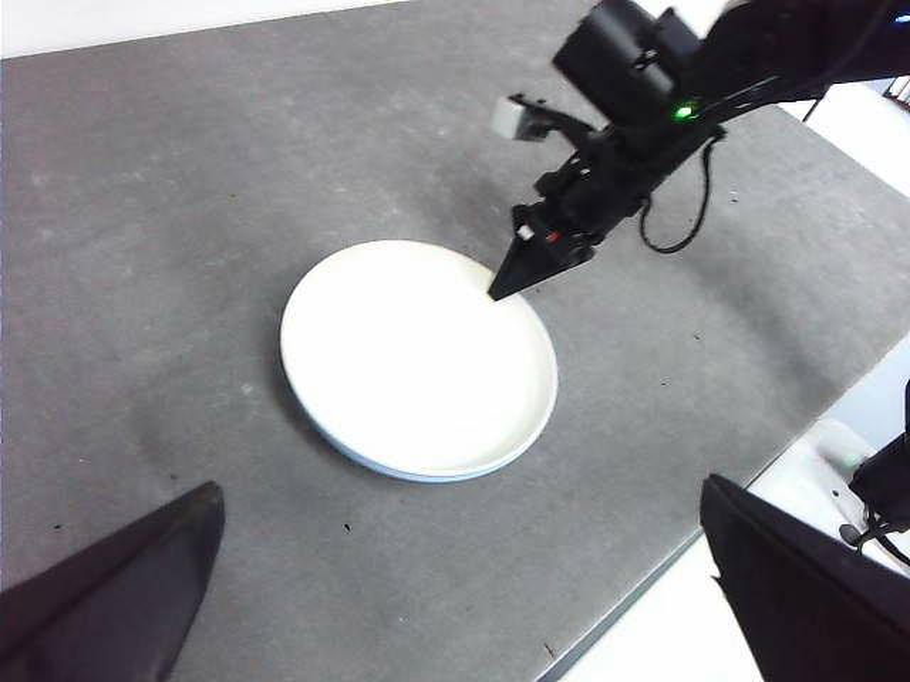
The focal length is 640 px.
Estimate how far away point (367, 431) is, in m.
0.472
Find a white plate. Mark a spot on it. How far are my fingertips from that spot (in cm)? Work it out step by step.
Where the fingertips would meet: pixel (470, 496), depth ≈ 12.3 cm
White plate: pixel (424, 377), depth ≈ 51.0 cm
Ahead = object depth − fingertip depth = 51.0 − 12.3 = 38.7 cm
Right of the fingertips ≈ -3.4 cm
Down from the fingertips ≈ -0.1 cm
Total distance = √(ahead² + right² + down²) = √(38.7² + (-3.4)² + (-0.1)²) = 38.8 cm
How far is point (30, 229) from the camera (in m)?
0.546
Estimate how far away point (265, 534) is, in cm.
43.3
